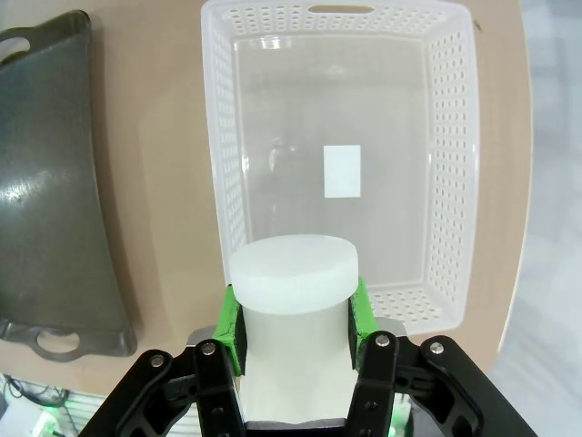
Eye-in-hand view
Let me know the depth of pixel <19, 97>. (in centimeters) 26.6 centimeters
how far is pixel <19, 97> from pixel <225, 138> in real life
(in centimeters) 27.6 centimeters
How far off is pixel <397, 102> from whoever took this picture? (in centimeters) 29.3 centimeters
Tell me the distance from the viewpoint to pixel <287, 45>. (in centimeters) 27.5 centimeters
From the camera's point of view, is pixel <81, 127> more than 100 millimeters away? yes
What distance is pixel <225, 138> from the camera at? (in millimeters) 252 millimeters
